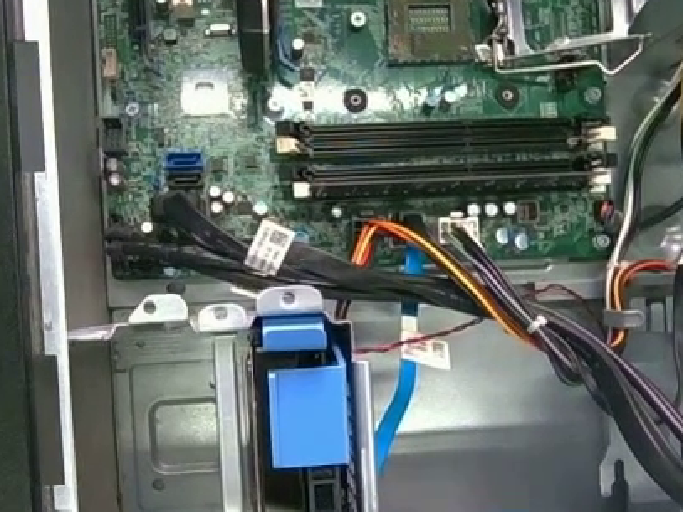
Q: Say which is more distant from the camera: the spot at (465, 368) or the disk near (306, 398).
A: the spot at (465, 368)
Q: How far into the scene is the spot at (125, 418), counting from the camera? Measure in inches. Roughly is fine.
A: 12 inches
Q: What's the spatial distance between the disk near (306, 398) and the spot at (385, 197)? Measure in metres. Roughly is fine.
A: 0.16 metres
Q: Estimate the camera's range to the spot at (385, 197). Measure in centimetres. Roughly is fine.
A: 32 centimetres
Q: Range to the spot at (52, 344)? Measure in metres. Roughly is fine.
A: 0.16 metres
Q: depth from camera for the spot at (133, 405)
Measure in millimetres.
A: 316 millimetres
